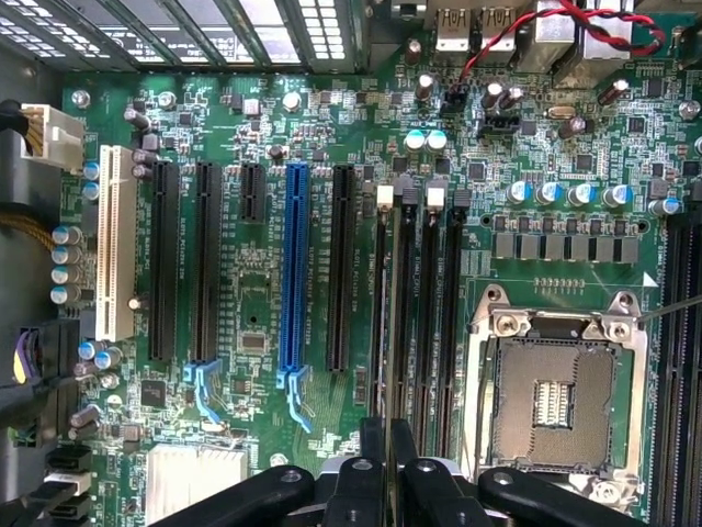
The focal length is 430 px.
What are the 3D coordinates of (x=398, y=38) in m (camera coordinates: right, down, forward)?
(0.021, -0.101, 0.189)

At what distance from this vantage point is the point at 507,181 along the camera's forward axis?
0.189 metres

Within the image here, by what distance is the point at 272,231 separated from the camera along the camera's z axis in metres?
0.198

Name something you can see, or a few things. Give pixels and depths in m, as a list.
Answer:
- processor socket [555, 401]: 0.189 m

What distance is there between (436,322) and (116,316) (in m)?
0.141

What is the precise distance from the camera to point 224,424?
0.201 metres

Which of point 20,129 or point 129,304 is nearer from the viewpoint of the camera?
point 20,129

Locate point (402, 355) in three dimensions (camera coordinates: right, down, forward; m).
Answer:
(0.023, 0.038, 0.192)

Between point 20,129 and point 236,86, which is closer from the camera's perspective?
point 20,129

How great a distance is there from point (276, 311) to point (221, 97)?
102 millimetres

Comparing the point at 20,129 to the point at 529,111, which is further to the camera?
the point at 529,111

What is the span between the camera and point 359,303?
195mm

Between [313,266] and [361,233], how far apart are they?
0.087 ft

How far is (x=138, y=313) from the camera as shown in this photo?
0.202 m

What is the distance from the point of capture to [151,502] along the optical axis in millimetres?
193

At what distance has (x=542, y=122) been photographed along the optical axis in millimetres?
188

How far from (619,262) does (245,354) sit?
170 mm

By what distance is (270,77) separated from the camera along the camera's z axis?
0.643ft
